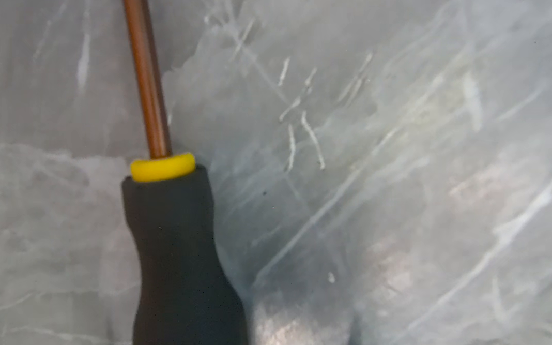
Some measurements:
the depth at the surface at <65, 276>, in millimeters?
88 mm
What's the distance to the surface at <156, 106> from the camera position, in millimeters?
71 mm
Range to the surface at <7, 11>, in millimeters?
70 mm
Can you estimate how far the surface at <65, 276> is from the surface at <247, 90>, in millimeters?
67 mm
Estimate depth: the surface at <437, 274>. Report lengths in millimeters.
91 mm
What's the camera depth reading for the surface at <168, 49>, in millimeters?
74 mm
